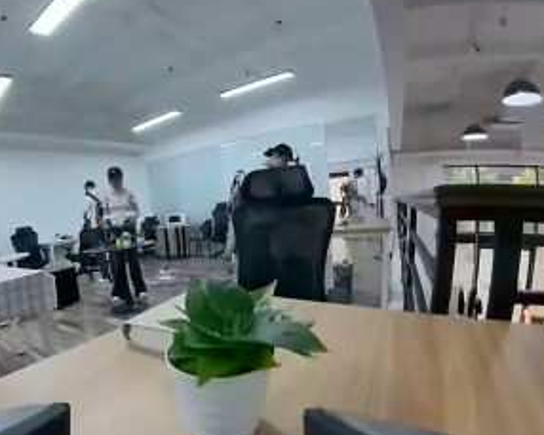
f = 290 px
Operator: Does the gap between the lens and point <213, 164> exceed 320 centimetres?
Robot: yes
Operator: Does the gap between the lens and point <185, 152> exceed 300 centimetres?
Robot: yes
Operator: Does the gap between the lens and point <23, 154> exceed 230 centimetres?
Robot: yes
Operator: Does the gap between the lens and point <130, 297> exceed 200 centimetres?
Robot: yes
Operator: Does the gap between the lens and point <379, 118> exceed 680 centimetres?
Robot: no
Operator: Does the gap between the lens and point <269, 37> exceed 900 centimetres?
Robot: no
